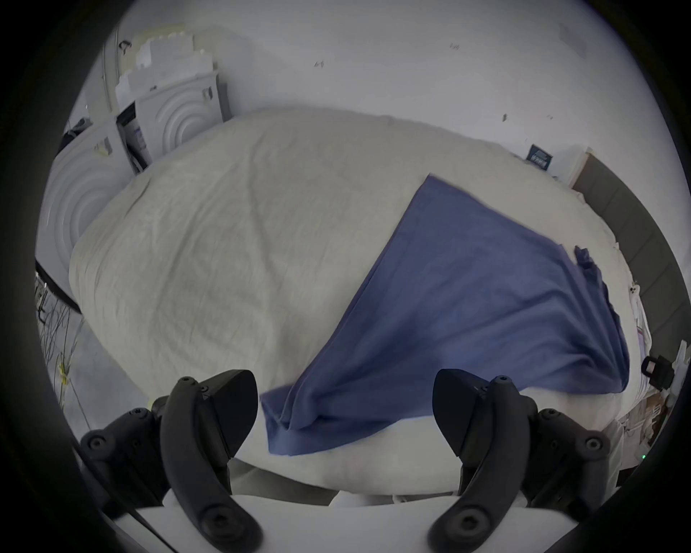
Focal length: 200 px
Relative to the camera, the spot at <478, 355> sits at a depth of 176 millimeters.
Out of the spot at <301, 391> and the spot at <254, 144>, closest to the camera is the spot at <301, 391>.
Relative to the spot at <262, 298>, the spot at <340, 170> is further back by 148 millimeters.
